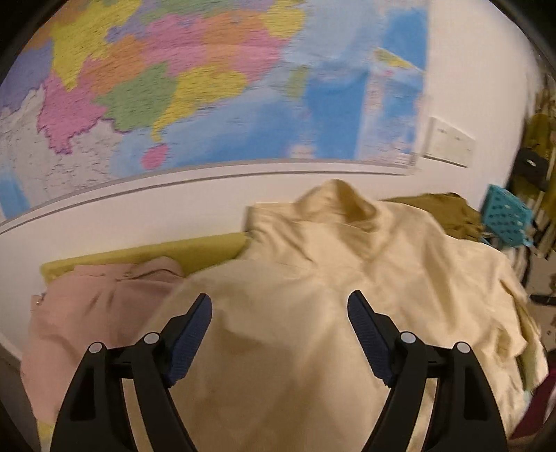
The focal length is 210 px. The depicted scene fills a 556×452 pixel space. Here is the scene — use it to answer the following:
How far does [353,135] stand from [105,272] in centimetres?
41.3

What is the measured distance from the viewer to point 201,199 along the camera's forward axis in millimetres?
270

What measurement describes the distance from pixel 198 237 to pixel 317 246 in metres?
0.172

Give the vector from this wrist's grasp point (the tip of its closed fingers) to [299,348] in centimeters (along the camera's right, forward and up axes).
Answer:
(1.7, 2.7, -5.8)

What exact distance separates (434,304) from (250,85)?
343mm

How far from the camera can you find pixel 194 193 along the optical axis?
26.2cm

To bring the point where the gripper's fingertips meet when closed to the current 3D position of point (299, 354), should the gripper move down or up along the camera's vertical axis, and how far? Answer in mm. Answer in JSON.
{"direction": "down", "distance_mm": 62}

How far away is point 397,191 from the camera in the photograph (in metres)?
0.364

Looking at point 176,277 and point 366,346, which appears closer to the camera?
point 366,346

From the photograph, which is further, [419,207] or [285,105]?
[419,207]

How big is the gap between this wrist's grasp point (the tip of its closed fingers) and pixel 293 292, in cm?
11.8

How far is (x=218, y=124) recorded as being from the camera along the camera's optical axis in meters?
0.219

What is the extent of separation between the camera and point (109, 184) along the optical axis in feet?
0.687

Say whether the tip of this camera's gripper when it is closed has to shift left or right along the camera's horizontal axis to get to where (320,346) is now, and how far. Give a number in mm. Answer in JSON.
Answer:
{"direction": "right", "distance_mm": 35}

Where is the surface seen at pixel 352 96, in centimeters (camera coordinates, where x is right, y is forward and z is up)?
(10.2, 23.7, 19.1)

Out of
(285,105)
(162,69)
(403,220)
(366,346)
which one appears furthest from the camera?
(403,220)

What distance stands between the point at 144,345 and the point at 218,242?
24.9 centimetres

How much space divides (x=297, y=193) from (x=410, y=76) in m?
0.288

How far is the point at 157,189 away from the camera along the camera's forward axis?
241 mm

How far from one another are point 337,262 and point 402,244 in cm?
10.8

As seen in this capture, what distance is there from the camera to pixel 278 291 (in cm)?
23.6

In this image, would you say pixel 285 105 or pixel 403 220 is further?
pixel 403 220

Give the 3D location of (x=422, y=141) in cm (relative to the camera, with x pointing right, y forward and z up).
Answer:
(27.3, 31.2, 17.7)

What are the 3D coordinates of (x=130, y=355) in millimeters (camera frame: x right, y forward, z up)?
(-56, 57, -45)

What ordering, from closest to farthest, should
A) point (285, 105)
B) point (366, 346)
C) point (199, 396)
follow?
point (366, 346)
point (199, 396)
point (285, 105)

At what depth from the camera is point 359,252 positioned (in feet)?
0.970

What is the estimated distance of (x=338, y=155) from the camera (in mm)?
290
